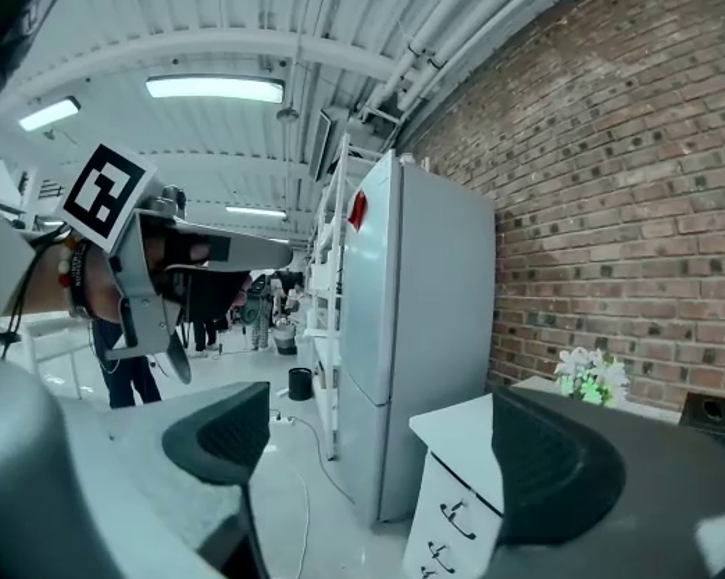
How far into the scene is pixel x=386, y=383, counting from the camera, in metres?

0.64

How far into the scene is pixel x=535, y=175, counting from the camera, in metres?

0.66

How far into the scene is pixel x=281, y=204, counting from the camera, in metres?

4.11

